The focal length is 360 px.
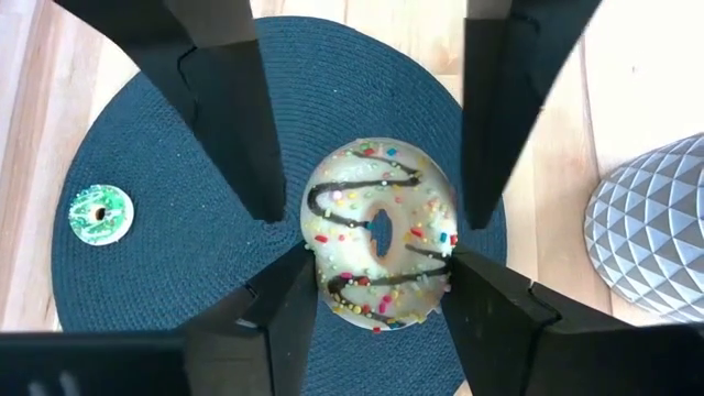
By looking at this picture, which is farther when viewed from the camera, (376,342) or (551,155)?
(551,155)

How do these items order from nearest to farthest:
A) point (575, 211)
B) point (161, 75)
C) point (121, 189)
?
point (161, 75) < point (575, 211) < point (121, 189)

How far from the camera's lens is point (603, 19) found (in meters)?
0.318

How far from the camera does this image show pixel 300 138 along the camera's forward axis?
31.0 centimetres

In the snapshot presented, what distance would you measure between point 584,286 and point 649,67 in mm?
200

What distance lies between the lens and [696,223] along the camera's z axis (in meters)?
0.184

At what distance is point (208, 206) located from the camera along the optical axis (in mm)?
305

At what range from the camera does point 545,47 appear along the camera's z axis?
66mm

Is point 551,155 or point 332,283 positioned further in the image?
point 551,155

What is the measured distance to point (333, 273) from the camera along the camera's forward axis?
9.2cm

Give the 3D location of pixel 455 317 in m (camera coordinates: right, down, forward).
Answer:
(0.027, 0.031, 0.091)

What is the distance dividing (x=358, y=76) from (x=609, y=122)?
0.219 meters

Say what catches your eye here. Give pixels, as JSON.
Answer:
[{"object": "cream donut", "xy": [378, 238]}]

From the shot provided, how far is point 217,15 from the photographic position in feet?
0.262

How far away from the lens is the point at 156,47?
0.235ft

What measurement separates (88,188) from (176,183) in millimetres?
80

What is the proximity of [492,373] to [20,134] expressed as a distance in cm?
43.1

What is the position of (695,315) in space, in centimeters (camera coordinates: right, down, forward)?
(20.6, 7.1, 21.2)
